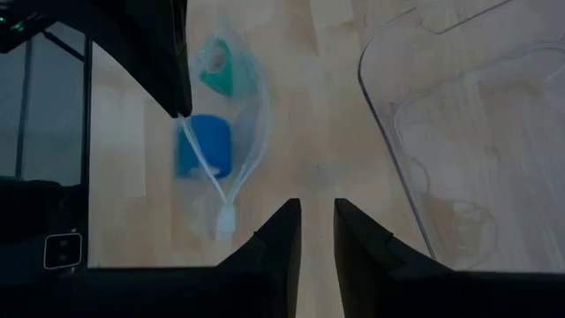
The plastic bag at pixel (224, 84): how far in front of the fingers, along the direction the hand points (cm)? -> 23.8
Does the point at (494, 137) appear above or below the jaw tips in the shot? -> above
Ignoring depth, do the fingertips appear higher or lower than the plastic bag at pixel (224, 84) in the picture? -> lower
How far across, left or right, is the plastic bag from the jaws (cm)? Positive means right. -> -7.9
